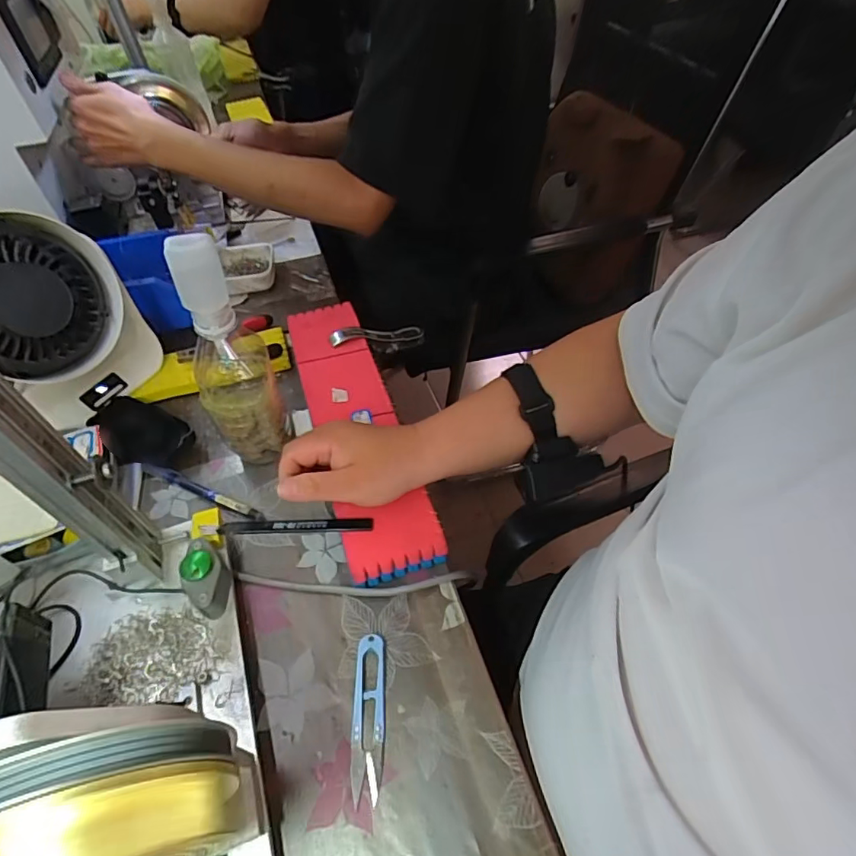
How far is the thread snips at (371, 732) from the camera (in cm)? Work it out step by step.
Edge pixels: (375, 633), (372, 808)
Actual span parallel to the image plane ≈ 12.3 cm
Span in pixels = √((375 − 372)² + (808 − 633)²) = 175 px
Focal length ≈ 510 px
Depth = focal length × actual span / span in pixels = 510 × 12.3 / 175 = 35.8 cm
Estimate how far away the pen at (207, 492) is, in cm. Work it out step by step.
Edge pixels: (142, 464), (259, 518)
Actual span parallel to the image plane ≈ 12.0 cm
Span in pixels = √((259 − 142)² + (518 − 464)²) = 129 px
Depth = focal length × actual span / span in pixels = 510 × 12.0 / 129 = 47.4 cm
